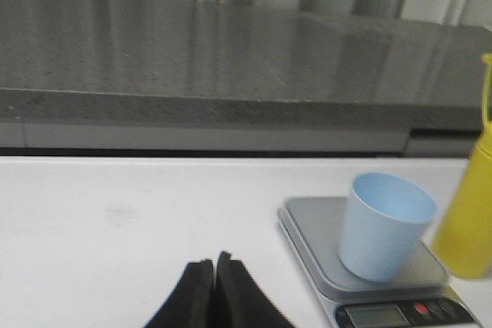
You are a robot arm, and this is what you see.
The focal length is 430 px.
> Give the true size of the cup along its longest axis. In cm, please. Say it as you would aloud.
Ten centimetres.
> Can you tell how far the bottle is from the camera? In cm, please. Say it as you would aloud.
Forty-eight centimetres.
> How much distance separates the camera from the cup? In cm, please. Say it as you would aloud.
Forty-two centimetres.
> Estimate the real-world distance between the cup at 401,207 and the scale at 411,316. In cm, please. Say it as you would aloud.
Ten centimetres.
